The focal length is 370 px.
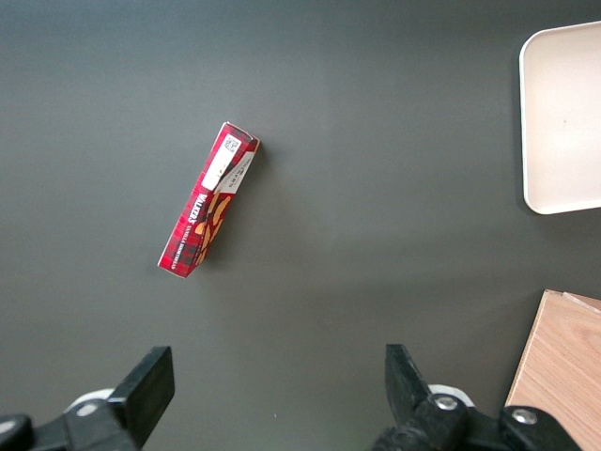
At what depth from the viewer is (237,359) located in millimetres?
608

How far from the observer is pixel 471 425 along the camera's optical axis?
0.10 meters

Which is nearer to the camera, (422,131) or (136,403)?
(136,403)

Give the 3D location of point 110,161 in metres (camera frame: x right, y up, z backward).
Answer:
(-0.295, 0.106, -0.554)

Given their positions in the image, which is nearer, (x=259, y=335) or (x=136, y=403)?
(x=136, y=403)

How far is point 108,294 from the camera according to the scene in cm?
58.7

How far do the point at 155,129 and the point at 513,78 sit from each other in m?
0.54

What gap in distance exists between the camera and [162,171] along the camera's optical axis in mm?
555

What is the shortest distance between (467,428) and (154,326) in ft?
1.93

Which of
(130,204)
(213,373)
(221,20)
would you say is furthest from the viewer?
(213,373)

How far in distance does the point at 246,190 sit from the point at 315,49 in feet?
0.76

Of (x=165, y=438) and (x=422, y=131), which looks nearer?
(x=422, y=131)

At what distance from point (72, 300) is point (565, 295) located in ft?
2.53

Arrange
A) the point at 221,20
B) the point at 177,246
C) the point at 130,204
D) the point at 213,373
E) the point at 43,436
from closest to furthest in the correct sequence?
1. the point at 43,436
2. the point at 177,246
3. the point at 221,20
4. the point at 130,204
5. the point at 213,373

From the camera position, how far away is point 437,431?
85mm

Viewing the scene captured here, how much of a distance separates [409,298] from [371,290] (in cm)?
6.4

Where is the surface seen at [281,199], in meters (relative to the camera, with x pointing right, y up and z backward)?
(-0.034, 0.048, -0.565)

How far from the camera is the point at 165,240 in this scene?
573mm

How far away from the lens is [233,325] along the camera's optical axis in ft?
1.96

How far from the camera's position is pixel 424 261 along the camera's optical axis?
57.9 centimetres

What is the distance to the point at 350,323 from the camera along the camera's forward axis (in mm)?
598

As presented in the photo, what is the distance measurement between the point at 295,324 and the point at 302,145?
11.31 inches

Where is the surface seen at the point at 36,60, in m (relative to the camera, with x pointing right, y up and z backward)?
(-0.389, 0.248, -0.529)
